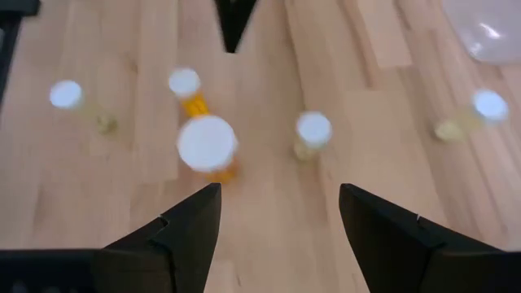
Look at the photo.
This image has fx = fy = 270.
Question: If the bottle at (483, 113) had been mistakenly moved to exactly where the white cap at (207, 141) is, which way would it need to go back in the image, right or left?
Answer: right

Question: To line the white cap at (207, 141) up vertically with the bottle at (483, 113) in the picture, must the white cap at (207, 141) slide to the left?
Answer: no

